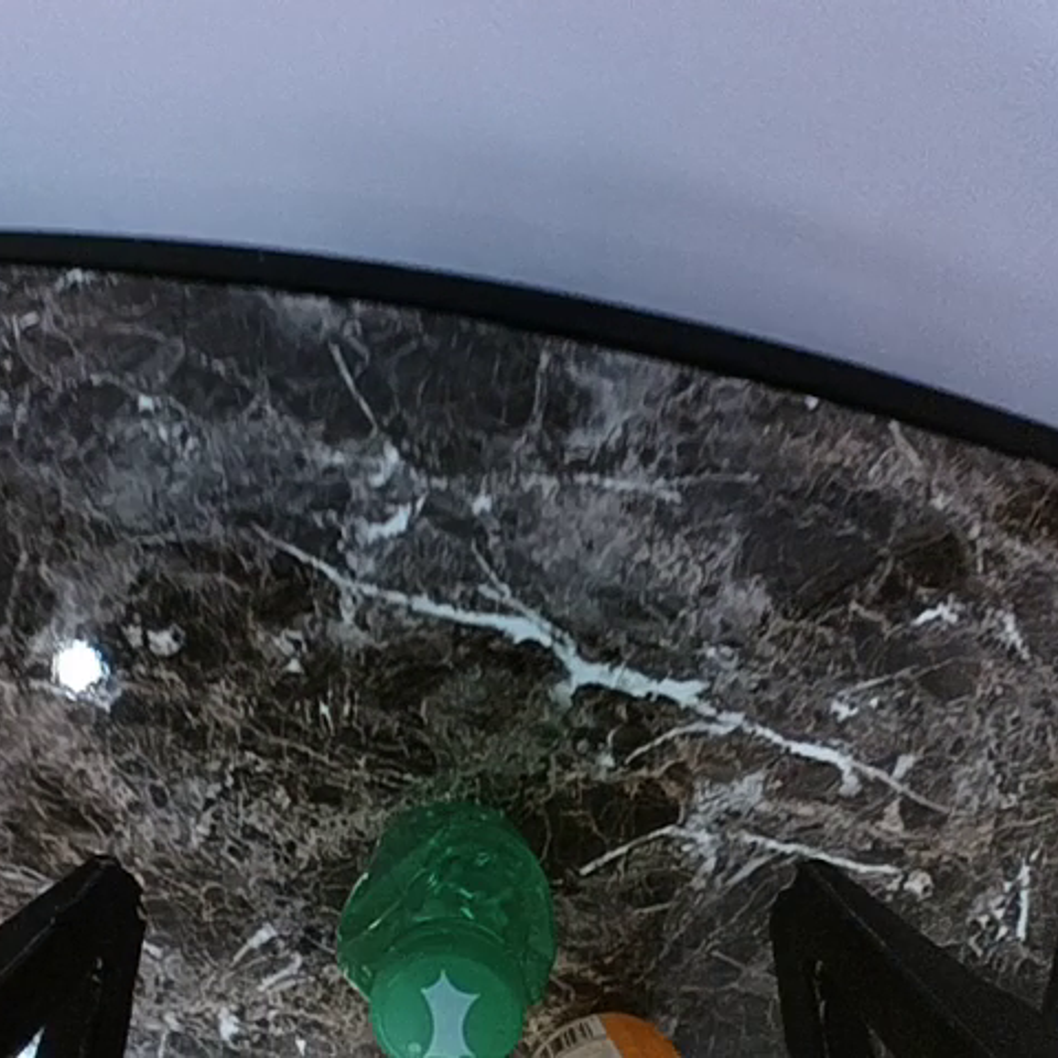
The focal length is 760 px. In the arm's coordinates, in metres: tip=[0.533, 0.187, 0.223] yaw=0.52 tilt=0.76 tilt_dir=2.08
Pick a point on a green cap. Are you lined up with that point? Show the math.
Green cap: at (446, 997)
Spot straight below the gripper: (457, 851)
Gap right in the image: about -0.003 m
Gap up in the image: about -0.025 m
Image right, in the arm's axes = (cos(yaw), sin(yaw)) = (cos(0.52), sin(0.52)) = (0.868, 0.497)
Image up, in the arm's axes = (-sin(yaw), cos(yaw)) = (-0.497, 0.868)
Move = gap right * image right + gap up * image up = -0.003 * (0.868, 0.497) + (-0.025) * (-0.497, 0.868) = (0.010, -0.023) m
New position = tip + move = (0.533, 0.187) + (0.010, -0.023) = (0.543, 0.164) m
Distance to move = sqrt(0.010^2 + (-0.023)^2) = 0.025 m
Lined up (within 0.02 m)? 0.025 >= 0.02, so no
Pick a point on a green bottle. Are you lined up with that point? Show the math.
Green bottle: at (446, 942)
Spot straight below the gripper: (457, 851)
Gap right in the image: about -0.003 m
Gap up in the image: about -0.016 m
Image right, in the arm's axes = (cos(yaw), sin(yaw)) = (cos(0.52), sin(0.52)) = (0.868, 0.497)
Image up, in the arm's axes = (-sin(yaw), cos(yaw)) = (-0.497, 0.868)
Move = gap right * image right + gap up * image up = -0.003 * (0.868, 0.497) + (-0.016) * (-0.497, 0.868) = (0.005, -0.015) m
New position = tip + move = (0.533, 0.187) + (0.005, -0.015) = (0.538, 0.172) m
Distance to move = sqrt(0.005^2 + (-0.015)^2) = 0.016 m
Lined up (within 0.02 m)? 0.016 < 0.02, so yes
